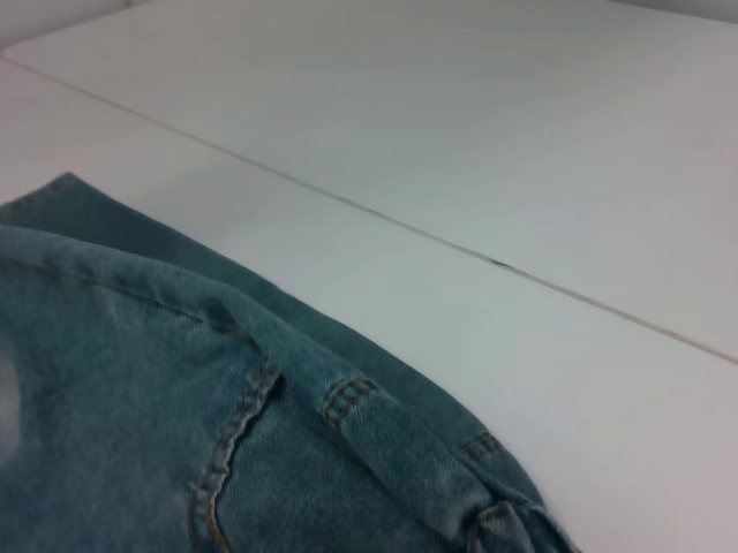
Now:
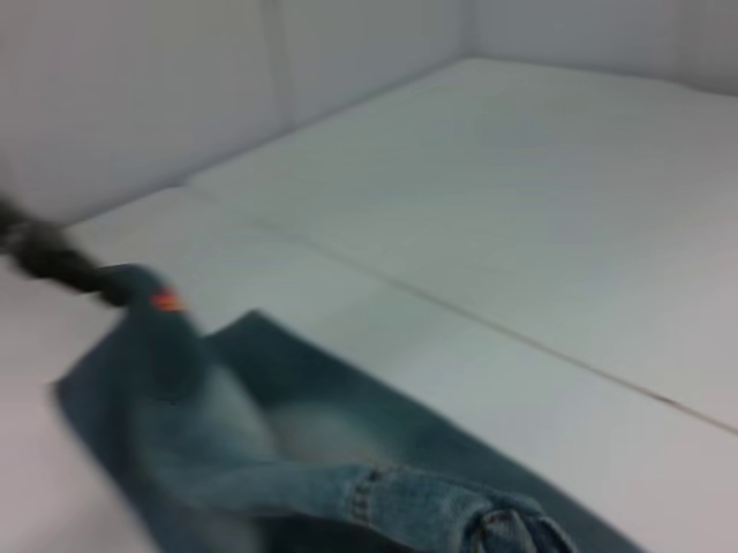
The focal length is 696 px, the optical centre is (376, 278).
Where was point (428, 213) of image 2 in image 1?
[304, 96]
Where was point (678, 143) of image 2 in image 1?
[560, 44]
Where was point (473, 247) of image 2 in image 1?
[348, 129]
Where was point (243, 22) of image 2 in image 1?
out of view
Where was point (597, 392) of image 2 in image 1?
[457, 262]
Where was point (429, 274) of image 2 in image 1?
[299, 153]
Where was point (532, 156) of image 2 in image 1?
[416, 48]
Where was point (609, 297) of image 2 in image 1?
[478, 179]
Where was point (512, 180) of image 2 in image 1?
[394, 69]
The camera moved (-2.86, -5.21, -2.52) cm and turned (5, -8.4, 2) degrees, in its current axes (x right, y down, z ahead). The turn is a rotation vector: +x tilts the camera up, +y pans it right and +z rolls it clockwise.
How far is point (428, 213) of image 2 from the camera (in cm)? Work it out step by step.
In image 1: (304, 96)
Lens distortion: small
Corrected for the turn = (304, 96) rotated by (-5, 8.4, -2) degrees = (402, 161)
Disparity in y = 161 - 213 = -52 px
Pixels from centre = 161 - 278 = -117 px
Depth = (focal length · move down - pixels from centre · move ahead) / disparity = (696 · (-5.21) - (-117) · (-2.52)) / (-52) = (-3626.16 - 294.84) / (-52) = -3921 / (-52) = 75.4 cm
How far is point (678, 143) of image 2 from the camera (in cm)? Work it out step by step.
In image 1: (560, 44)
Lens distortion: small
Corrected for the turn = (560, 44) rotated by (-5, 8.4, -2) degrees = (660, 92)
Disparity in y = 92 - 143 = -51 px
Pixels from centre = 92 - 278 = -186 px
Depth = (focal length · move down - pixels from centre · move ahead) / disparity = (696 · (-5.21) - (-186) · (-2.52)) / (-51) = (-3626.16 - 468.72) / (-51) = -4094.88 / (-51) = 80.3 cm
